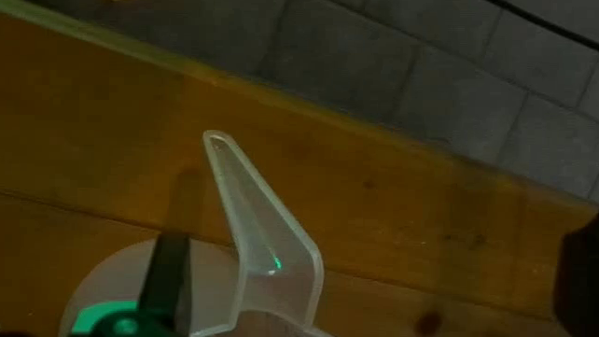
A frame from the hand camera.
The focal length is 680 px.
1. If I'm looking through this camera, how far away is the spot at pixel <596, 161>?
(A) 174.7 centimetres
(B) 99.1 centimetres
A
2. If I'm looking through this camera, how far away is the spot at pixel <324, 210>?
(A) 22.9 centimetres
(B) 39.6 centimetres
B
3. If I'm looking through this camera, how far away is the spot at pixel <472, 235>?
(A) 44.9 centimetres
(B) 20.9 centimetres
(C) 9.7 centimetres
A
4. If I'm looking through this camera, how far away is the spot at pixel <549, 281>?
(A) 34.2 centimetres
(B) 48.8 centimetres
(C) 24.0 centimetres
B
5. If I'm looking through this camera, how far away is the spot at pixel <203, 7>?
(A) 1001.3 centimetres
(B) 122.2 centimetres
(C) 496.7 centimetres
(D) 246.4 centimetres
B
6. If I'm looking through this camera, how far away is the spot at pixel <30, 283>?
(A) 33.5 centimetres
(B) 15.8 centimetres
A
